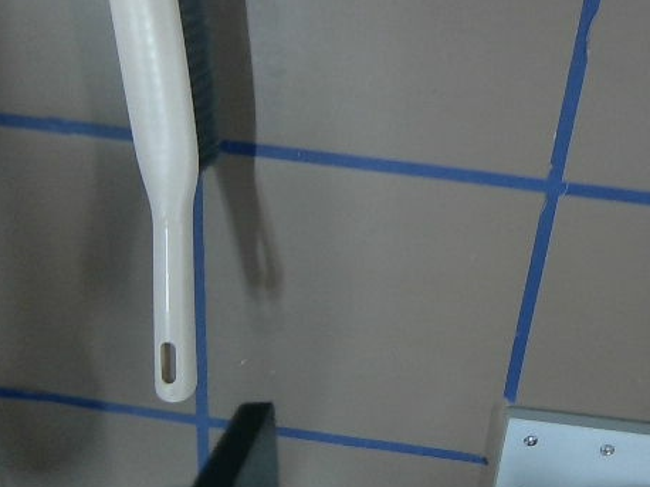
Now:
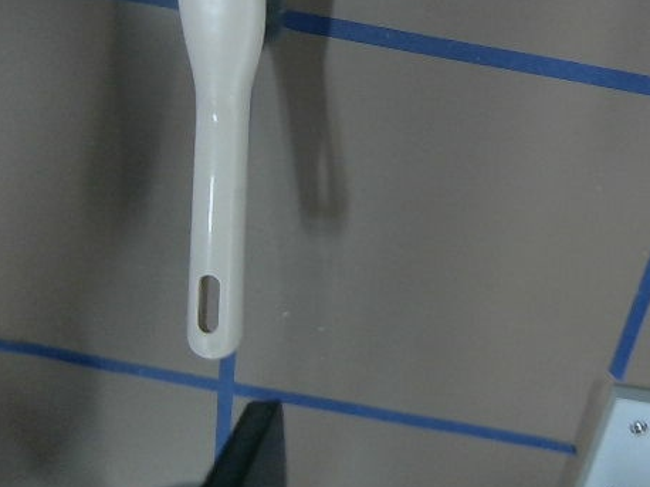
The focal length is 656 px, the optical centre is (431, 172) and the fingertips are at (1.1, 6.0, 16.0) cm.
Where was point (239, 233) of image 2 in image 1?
[189, 311]
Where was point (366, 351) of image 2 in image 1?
[309, 388]
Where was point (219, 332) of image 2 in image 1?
[177, 383]
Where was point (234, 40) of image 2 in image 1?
[176, 176]
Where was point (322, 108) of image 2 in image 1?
[256, 208]
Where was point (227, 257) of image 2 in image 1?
[180, 329]
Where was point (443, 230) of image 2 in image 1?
[358, 294]
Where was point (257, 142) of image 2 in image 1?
[210, 234]
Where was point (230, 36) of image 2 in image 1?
[173, 174]
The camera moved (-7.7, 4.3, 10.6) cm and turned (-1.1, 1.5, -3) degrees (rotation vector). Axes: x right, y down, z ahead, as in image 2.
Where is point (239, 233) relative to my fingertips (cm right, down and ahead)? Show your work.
In image 1: (189, 311)
Lens distortion: small
Corrected for the turn = (189, 311) rotated by (1.1, -1.5, 3) degrees = (164, 286)
Shift in x = 164 - 239 = -75 px
Pixels from centre = 164 - 431 = -267 px
Depth = (focal length * move right - pixels from centre * move ahead) / shift = (656 * (-7.7) - (-267) * 10.6) / (-75) = (-5051.2 - (-2830.2)) / (-75) = -2221 / (-75) = 29.6 cm
Right of the camera = (x - centre x) * depth / focal length = (239 - 431) * 29.6 / 656 = -8.7 cm
Down from the camera = (y - centre y) * depth / focal length = (233 - 172) * 29.6 / 656 = 2.8 cm
From the fingertips = (right, down, depth) - fingertips = (-8.7, 2.8, 29.6) - (1.1, 6.0, 16.0) = (-9.8, -3.2, 13.6) cm
Is that point where the fingertips would close? no
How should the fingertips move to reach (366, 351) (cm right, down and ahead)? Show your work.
In image 1: (309, 388)
Lens distortion: small
Corrected for the turn = (309, 388) rotated by (1.1, -1.5, 3) degrees = (281, 368)
Shift in x = 281 - 366 = -85 px
Pixels from centre = 281 - 431 = -150 px
Depth = (focal length * move right - pixels from centre * move ahead) / shift = (656 * (-7.7) - (-150) * 10.6) / (-85) = (-5051.2 - (-1590)) / (-85) = -3461.2 / (-85) = 40.7 cm
Right of the camera = (x - centre x) * depth / focal length = (366 - 431) * 40.7 / 656 = -4.0 cm
Down from the camera = (y - centre y) * depth / focal length = (351 - 172) * 40.7 / 656 = 11.1 cm
From the fingertips = (right, down, depth) - fingertips = (-4.0, 11.1, 40.7) - (1.1, 6.0, 16.0) = (-5.1, 5.1, 24.7) cm
Is that point where the fingertips would close? no
